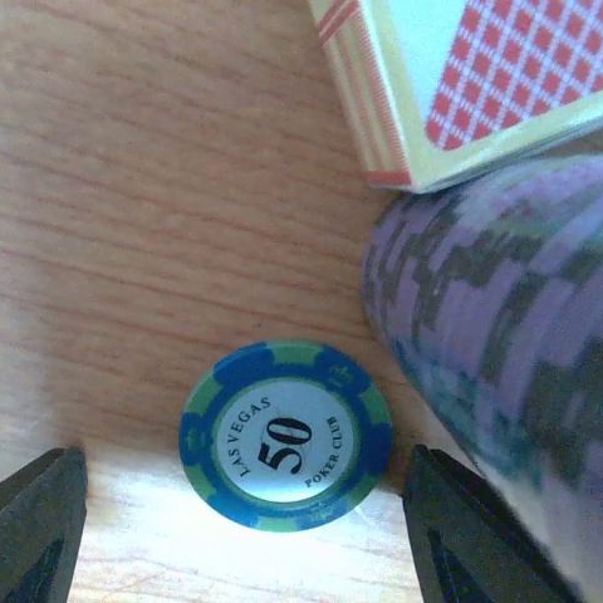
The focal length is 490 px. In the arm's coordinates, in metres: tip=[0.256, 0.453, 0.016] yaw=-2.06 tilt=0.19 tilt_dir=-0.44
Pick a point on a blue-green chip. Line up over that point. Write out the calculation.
Blue-green chip: pixel (284, 436)
Spot straight below the gripper: (244, 475)
Error right in the picture ≈ 0.008 m
Error up in the picture ≈ 0.009 m
Picture right, in the arm's axes = (cos(yaw), sin(yaw)) = (cos(-2.06), sin(-2.06)) = (-0.470, -0.883)
Picture up, in the arm's axes = (-sin(yaw), cos(yaw)) = (0.883, -0.470)
Move = error right × picture right + error up × picture up = 0.008 × (-0.470, -0.883) + 0.009 × (0.883, -0.470) = (0.004, -0.011) m
Goal = tip + move = (0.256, 0.453) + (0.004, -0.011) = (0.260, 0.442) m
Length of the move = √(0.004² + (-0.011)²) = 0.012 m
Lined up before the move (within 0.02 m)? 0.012 < 0.02, so yes
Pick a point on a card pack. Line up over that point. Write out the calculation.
Card pack: pixel (465, 77)
Spot straight below the gripper: (244, 475)
Error right in the picture ≈ 0.026 m
Error up in the picture ≈ 0.068 m
Picture right, in the arm's axes = (cos(yaw), sin(yaw)) = (cos(-2.06), sin(-2.06)) = (-0.470, -0.883)
Picture up, in the arm's axes = (-sin(yaw), cos(yaw)) = (0.883, -0.470)
Move = error right × picture right + error up × picture up = 0.026 × (-0.470, -0.883) + 0.068 × (0.883, -0.470) = (0.048, -0.055) m
Goal = tip + move = (0.256, 0.453) + (0.048, -0.055) = (0.304, 0.398) m
Length of the move = √(0.048² + (-0.055)²) = 0.073 m
Lined up before the move (within 0.02 m)? 0.073 ≥ 0.02, so no
